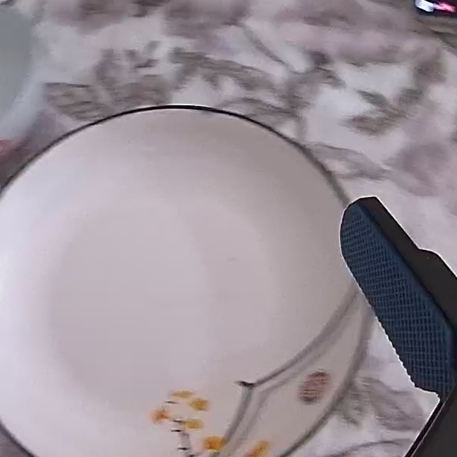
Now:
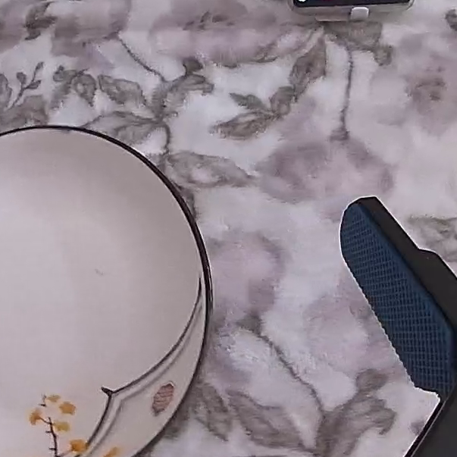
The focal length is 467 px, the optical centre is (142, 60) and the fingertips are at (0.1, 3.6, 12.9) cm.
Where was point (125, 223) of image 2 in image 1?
[268, 210]
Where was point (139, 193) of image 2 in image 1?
[287, 179]
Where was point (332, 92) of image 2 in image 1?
[449, 98]
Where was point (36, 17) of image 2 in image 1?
out of view
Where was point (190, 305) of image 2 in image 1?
[341, 293]
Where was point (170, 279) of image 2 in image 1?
[318, 266]
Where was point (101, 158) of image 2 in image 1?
[247, 142]
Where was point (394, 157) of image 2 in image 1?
out of view
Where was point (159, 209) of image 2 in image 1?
[309, 196]
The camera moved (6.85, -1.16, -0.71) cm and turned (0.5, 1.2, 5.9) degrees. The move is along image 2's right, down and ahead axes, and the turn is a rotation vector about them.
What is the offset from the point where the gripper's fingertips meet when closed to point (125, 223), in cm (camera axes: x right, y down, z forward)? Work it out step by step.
In image 1: (268, 210)
Lens distortion: noticeable, but triangulation still works here
With the camera's turn undone = (268, 210) rotated by (-0.5, -1.2, -5.9) degrees = (273, 200)
Parallax in x = 273 - 125 = 148 px
Pixels from centre = 273 - 142 = 131 px
Depth = (focal length * move right - pixels from centre * move ahead) / parallax = (467 * 6.85 - 131 * (-0.71)) / 148 = (3198.95 - (-93.01)) / 148 = 3291.96 / 148 = 22.2 cm
Right of the camera: about -0.8 cm
Down from the camera: about 8.1 cm
Offset = (right, down, depth) - fingertips = (-0.8, 8.1, 22.2) - (0.1, 3.6, 12.9) = (-0.9, 4.5, 9.3) cm
Between the fingers? no
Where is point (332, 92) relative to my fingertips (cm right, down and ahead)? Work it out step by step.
In image 1: (449, 98)
Lens distortion: too large to triangulate
Depth by eye: about 23.0 cm
Right of the camera: about 9.9 cm
Down from the camera: about 1.7 cm
Offset = (right, down, depth) - fingertips = (9.9, 1.7, 23.0) - (0.1, 3.6, 12.9) = (9.8, -1.9, 10.1) cm
Between the fingers? no
